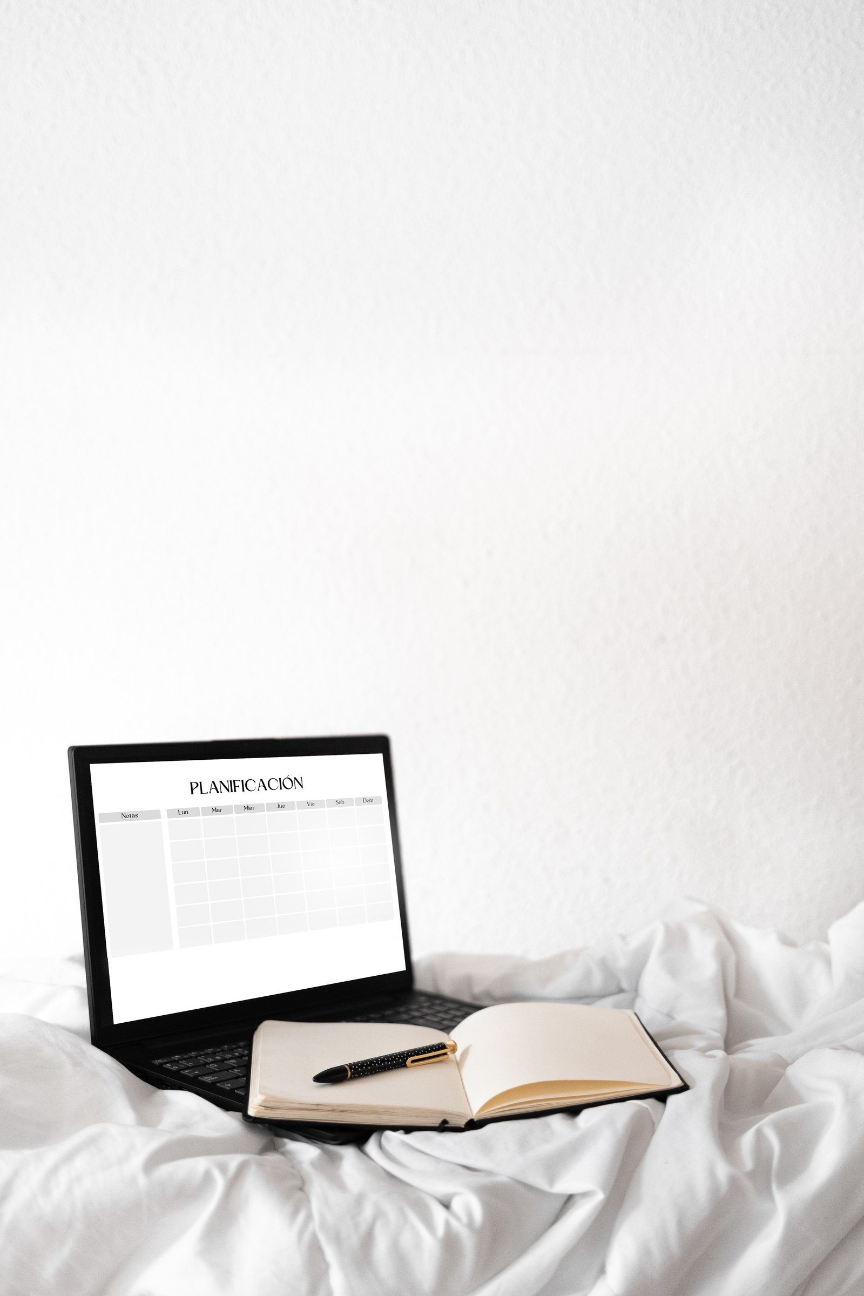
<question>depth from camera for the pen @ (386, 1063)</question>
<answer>0.933 m.</answer>
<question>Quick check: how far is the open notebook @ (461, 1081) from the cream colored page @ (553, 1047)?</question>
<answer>0.071 m.</answer>
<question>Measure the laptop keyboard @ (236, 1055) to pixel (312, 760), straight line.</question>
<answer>0.288 m.</answer>
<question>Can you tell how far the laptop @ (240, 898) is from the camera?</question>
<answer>1.103 m.</answer>
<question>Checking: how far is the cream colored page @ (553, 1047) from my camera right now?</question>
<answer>0.941 m.</answer>
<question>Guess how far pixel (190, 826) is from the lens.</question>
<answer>1.095 m.</answer>
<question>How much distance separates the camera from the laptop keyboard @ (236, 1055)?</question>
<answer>1.000 m.</answer>
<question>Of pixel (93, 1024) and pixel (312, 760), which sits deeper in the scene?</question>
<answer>Pixel (312, 760).</answer>
